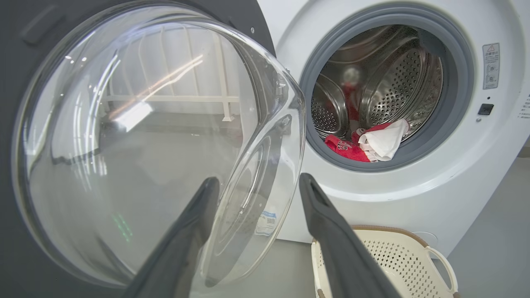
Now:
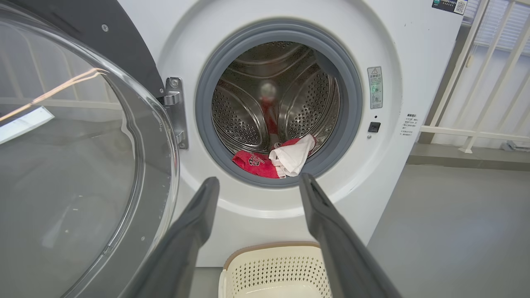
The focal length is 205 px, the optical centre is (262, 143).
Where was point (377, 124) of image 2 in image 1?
[490, 106]
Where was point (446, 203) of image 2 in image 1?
out of view
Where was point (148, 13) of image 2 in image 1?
[266, 13]
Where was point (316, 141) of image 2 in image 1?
[409, 125]
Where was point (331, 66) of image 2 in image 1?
[438, 46]
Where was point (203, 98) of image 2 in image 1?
[306, 86]
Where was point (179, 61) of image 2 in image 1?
[287, 53]
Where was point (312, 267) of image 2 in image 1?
[396, 254]
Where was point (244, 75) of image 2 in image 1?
[329, 61]
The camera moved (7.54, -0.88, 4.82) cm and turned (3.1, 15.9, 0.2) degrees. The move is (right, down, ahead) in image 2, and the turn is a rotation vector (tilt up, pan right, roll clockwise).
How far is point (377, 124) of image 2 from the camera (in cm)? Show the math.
Match in image 1: (490, 106)
Lens distortion: too large to triangulate
Depth by eye ≈ 40.3 cm
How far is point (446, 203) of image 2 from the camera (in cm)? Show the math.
Match in image 1: out of view, so can't triangulate
Depth by eye ≈ 91.1 cm
